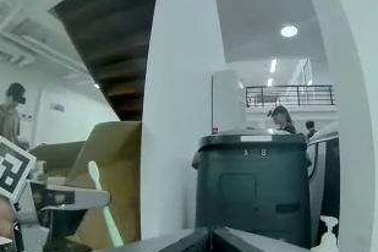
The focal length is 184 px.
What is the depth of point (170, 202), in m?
0.904
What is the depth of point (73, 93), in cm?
287.7
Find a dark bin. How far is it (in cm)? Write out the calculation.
Location: (260, 184)
Opposite edges: (197, 189), (309, 189)
Apparent span = 309 - 197 = 112 px
Real span ~ 52.3 cm
Distance = focal length * real span / apparent span = 184 * 52.3 / 112 = 85.9 cm
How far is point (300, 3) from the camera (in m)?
3.970
